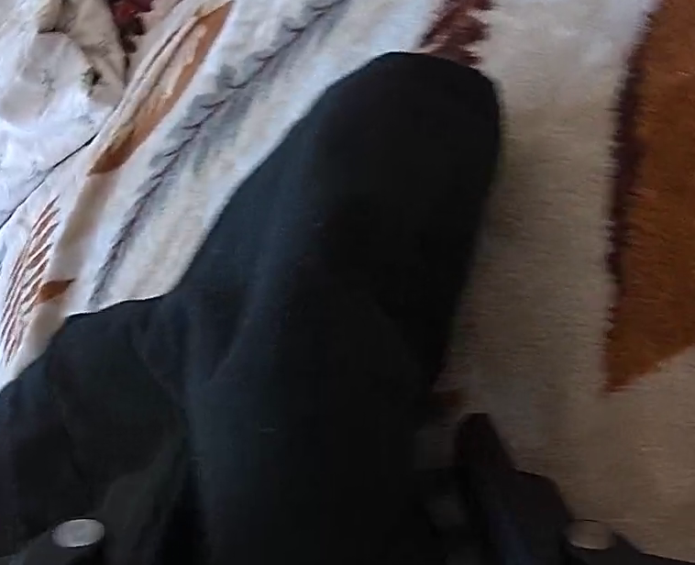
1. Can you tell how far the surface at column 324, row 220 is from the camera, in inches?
4.0
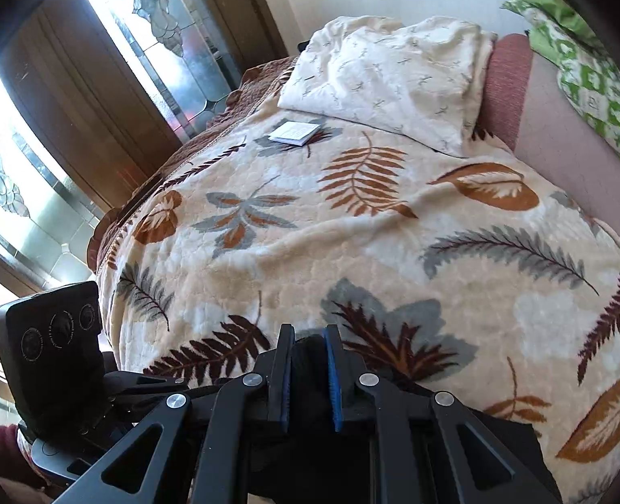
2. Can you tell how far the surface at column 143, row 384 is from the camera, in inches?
5.2
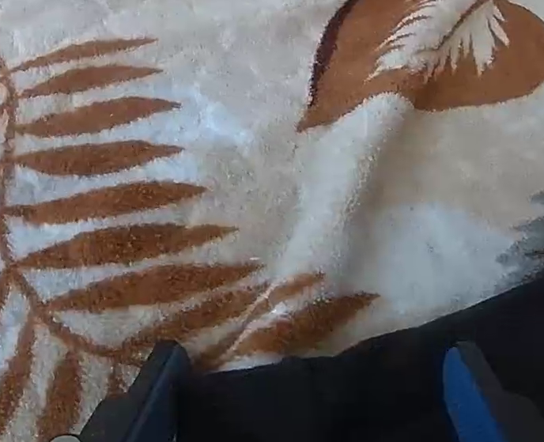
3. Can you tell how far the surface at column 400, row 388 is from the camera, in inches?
4.4
